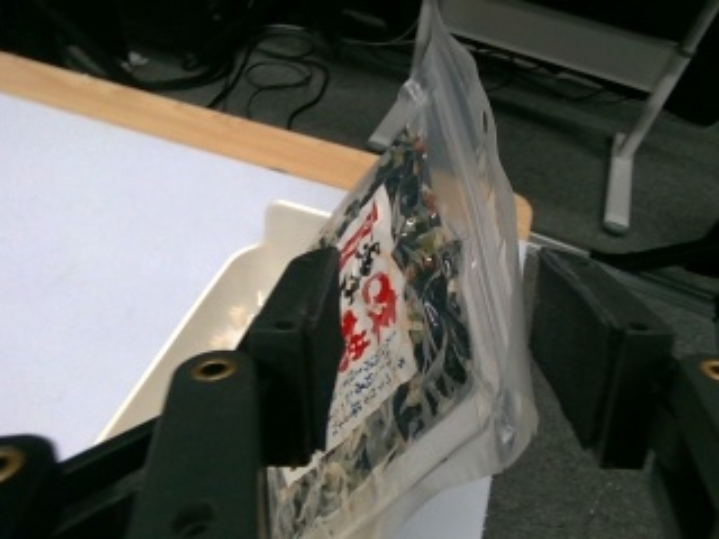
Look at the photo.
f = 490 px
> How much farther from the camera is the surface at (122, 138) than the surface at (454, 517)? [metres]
0.188m
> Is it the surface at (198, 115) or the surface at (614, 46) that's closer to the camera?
The surface at (198, 115)
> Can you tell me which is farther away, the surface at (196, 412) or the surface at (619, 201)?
The surface at (619, 201)
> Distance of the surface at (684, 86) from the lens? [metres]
1.637m
